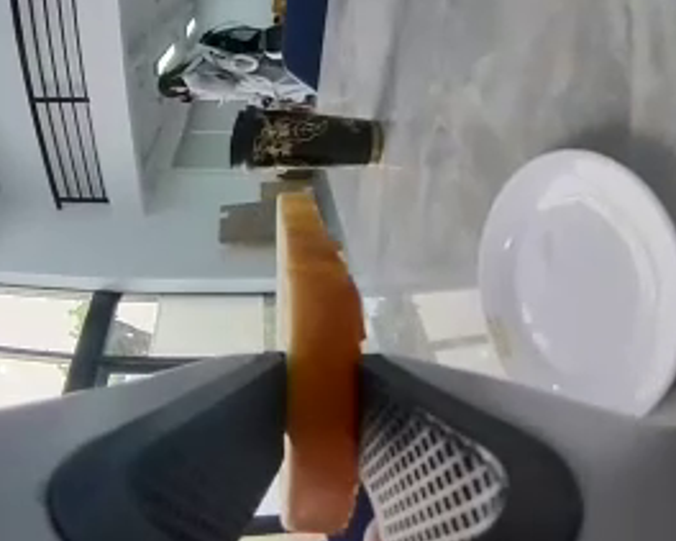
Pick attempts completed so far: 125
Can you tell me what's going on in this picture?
A gripper holds what looks like a piece of bread near a grey table with a plate and a patterned cup on it, in a room with large windows.
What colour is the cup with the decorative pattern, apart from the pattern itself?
The cup is black.
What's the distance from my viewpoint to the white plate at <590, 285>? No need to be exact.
0.2 m.
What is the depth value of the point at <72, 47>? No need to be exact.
3.1 m.
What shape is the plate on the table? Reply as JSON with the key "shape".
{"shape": "round"}
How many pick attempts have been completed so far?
So far, 125 pick attempts have been completed.
